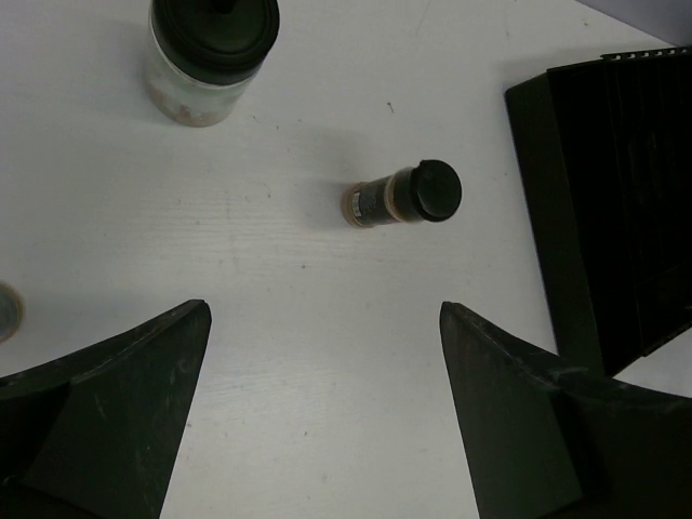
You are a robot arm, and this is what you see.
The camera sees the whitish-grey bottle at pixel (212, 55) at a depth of 21.5 centimetres.
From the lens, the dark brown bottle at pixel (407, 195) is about 27.1 centimetres away.
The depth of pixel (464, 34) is 41.9 centimetres.
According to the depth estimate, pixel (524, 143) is 43.1 centimetres from the camera.
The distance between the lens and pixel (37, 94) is 26.8 centimetres.
